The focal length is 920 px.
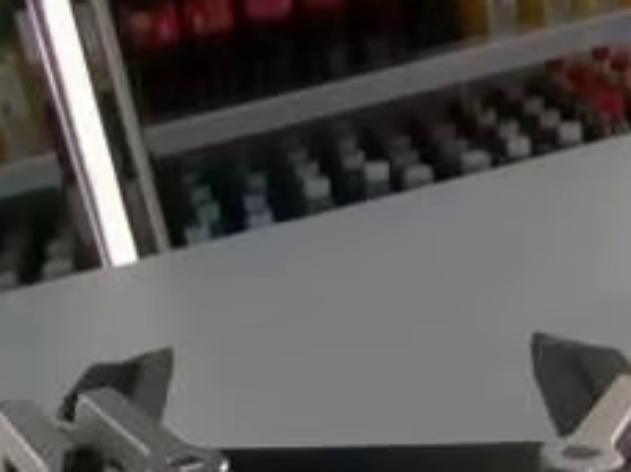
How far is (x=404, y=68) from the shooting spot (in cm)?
114.0

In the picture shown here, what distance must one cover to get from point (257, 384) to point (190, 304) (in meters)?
0.10

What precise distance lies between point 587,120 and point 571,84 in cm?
9.4

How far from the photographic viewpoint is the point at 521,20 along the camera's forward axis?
1.17m

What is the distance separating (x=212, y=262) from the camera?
60.7cm

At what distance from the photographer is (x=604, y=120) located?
1222mm

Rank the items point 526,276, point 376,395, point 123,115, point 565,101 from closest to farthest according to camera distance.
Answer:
point 376,395
point 526,276
point 123,115
point 565,101

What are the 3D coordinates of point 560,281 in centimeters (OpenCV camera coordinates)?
(13.5, 2.5, 50.7)

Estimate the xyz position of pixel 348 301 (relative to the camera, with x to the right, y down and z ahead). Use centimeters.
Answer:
(1.9, 3.6, 53.1)

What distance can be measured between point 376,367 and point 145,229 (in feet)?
2.31

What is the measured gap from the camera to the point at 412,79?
114.9 cm

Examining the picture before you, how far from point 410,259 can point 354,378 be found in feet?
0.39

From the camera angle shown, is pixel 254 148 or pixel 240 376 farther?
pixel 254 148

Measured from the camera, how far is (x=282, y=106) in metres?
1.13

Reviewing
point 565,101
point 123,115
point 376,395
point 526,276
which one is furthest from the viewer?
point 565,101

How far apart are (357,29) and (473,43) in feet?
0.50

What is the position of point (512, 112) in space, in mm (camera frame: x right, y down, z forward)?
(291, -183, 1344)

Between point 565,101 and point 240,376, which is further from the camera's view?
point 565,101

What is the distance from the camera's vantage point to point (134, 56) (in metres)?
1.09

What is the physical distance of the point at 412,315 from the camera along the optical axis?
503 mm

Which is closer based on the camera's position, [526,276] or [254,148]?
[526,276]

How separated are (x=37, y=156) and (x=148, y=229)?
0.16m

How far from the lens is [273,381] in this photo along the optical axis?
1.557ft
